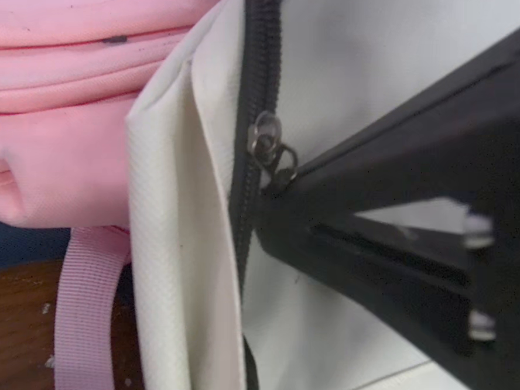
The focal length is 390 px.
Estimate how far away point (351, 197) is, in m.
0.091
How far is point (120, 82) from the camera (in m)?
0.145
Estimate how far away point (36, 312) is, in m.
0.174
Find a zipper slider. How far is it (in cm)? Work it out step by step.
Position in the image: (266, 132)
Opposite edges: (257, 118), (287, 186)
Span in pixels = √((287 - 257)² + (186 - 118)²) = 74 px
True span ≈ 1.8 cm
Depth = focal length × true span / span in pixels = 390 × 1.8 / 74 = 9.5 cm
